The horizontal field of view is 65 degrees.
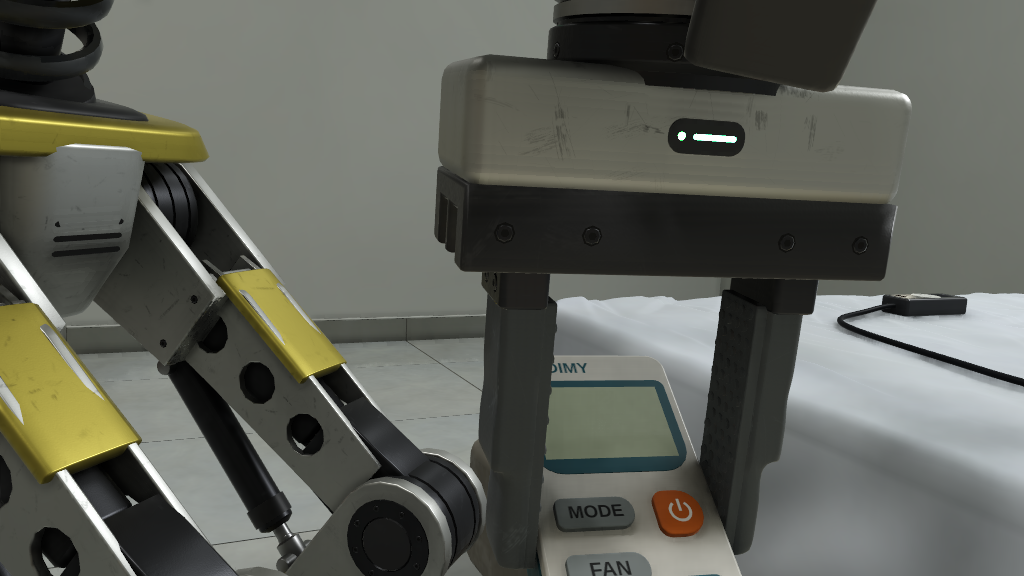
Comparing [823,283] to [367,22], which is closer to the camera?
[367,22]

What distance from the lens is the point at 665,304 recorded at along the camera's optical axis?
1275 millimetres

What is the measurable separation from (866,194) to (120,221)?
1.887 ft

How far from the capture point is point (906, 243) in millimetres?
2966

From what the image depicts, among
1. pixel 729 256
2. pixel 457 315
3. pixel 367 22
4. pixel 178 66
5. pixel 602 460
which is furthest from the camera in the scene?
pixel 457 315

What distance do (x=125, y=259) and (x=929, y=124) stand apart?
2919mm

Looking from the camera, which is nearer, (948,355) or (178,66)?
(948,355)

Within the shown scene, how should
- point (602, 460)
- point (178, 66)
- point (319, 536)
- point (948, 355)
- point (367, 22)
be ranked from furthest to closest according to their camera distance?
point (367, 22)
point (178, 66)
point (948, 355)
point (319, 536)
point (602, 460)

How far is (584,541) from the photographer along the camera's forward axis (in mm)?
216

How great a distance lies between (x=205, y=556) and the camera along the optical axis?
17.95 inches

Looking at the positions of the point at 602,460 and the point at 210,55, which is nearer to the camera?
the point at 602,460

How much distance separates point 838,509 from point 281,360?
0.479 meters

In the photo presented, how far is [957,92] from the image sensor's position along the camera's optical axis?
2777 millimetres

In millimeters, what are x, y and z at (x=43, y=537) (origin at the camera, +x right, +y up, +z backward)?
(-264, -141, -450)

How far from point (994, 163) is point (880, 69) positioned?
2.010 ft

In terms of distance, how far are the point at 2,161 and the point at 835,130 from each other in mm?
546

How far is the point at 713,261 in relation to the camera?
193 millimetres

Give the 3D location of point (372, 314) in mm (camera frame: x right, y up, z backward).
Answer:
(-553, -105, -3158)

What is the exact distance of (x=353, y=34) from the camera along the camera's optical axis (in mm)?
2965

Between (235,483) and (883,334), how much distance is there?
2.902ft

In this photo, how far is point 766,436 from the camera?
0.223 metres

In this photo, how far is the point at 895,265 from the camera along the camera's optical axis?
300.9 centimetres

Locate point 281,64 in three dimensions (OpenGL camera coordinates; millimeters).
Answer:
(-830, 805, -2872)
